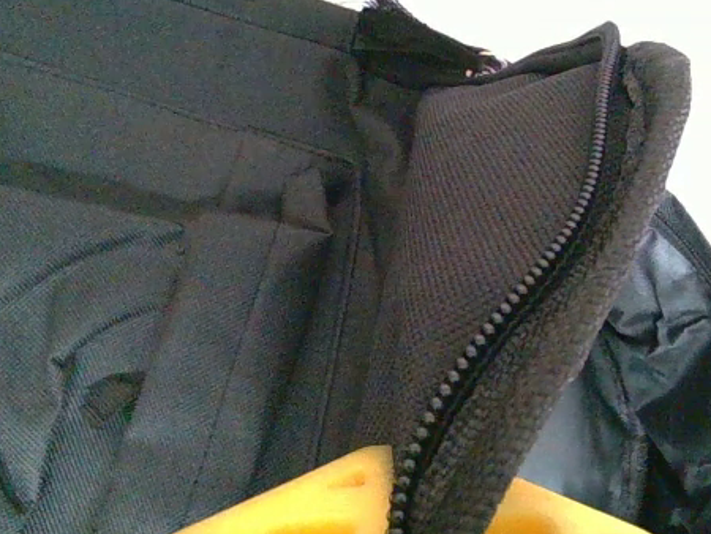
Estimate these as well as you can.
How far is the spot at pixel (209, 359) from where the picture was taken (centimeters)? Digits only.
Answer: 26.0
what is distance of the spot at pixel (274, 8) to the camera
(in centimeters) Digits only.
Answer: 31.3
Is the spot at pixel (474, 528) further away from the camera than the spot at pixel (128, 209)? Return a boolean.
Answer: False
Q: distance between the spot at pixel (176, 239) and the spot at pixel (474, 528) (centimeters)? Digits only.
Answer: 23.8
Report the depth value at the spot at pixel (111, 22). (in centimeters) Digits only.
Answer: 30.4
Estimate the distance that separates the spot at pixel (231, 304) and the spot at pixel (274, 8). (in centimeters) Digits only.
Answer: 15.5
